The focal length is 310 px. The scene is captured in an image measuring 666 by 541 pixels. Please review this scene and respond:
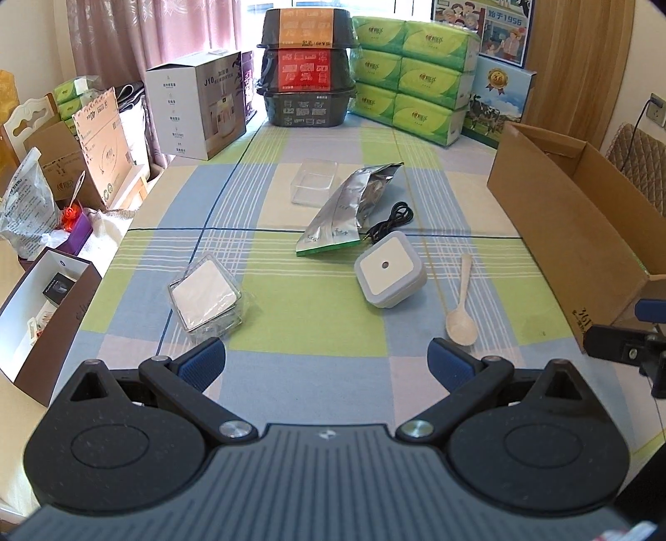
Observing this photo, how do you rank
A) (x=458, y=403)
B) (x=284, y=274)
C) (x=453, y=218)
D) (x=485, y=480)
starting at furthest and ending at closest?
(x=453, y=218), (x=284, y=274), (x=458, y=403), (x=485, y=480)

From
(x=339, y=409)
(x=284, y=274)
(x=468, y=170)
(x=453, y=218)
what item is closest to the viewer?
(x=339, y=409)

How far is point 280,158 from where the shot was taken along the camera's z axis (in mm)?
522

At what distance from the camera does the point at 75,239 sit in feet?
2.344

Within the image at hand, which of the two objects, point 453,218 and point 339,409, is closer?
point 339,409

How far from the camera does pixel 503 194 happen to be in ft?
1.434

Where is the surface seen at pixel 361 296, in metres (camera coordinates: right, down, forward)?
(0.036, 0.033, 0.322)

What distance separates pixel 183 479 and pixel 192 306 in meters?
0.247

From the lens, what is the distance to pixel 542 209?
1.106ft

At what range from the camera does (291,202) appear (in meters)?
0.432

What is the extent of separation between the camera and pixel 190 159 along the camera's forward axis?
1.703ft

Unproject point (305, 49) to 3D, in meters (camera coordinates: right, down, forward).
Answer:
(-0.040, -0.411, 0.490)

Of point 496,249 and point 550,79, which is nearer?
point 496,249

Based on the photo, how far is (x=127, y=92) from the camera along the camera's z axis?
106.6 centimetres

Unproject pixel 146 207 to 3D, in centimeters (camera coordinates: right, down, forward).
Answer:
(-28.2, -8.9, 42.0)

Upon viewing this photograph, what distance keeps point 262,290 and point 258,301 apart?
0.048 ft

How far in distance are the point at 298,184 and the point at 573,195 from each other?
37.9 cm

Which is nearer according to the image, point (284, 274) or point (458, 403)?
point (458, 403)

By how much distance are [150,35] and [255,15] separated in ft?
1.743

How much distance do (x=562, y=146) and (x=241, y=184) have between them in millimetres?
565

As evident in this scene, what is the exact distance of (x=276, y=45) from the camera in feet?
1.567

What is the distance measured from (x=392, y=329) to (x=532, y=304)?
0.613 ft

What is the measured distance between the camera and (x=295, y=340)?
28.3 centimetres
